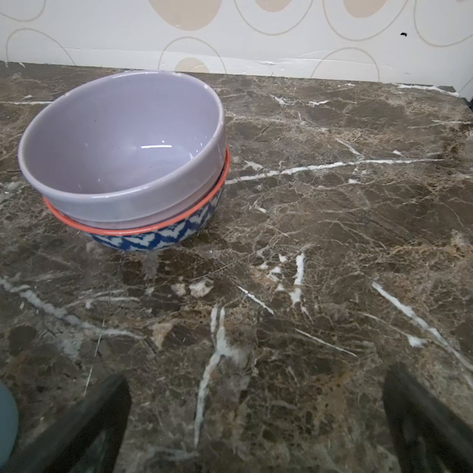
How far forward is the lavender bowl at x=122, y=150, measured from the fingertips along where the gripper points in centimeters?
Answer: 14 cm.
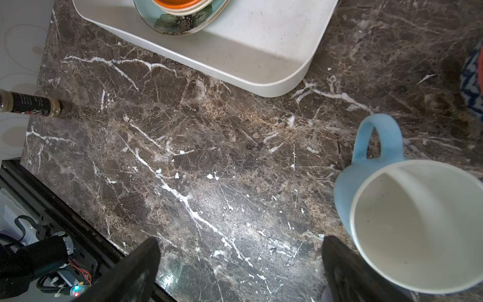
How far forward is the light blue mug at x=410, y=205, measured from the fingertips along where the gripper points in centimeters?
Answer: 6 cm.
